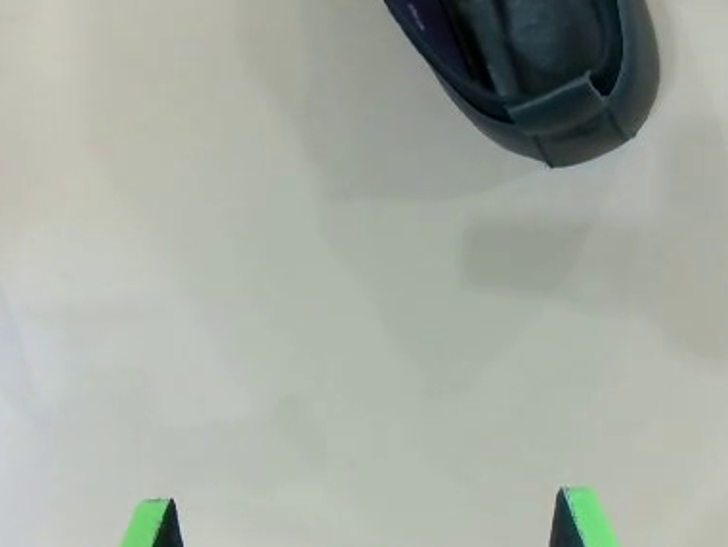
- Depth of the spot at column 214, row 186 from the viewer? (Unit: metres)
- 0.339 m or so.
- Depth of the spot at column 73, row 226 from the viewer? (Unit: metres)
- 0.382 m or so.
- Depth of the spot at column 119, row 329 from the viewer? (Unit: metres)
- 0.388 m or so.
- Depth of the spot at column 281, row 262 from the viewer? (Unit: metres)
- 0.335 m or so.
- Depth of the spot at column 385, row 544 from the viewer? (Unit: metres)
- 0.357 m or so.
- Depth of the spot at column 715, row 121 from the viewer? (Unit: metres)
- 0.246 m or so.
